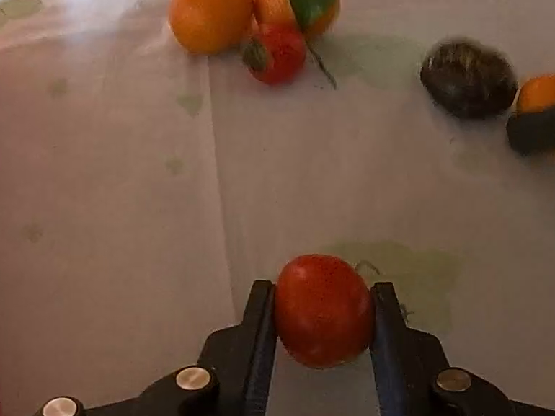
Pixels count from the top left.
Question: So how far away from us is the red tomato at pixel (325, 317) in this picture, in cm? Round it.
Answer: 10cm

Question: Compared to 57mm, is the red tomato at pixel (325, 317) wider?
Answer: no

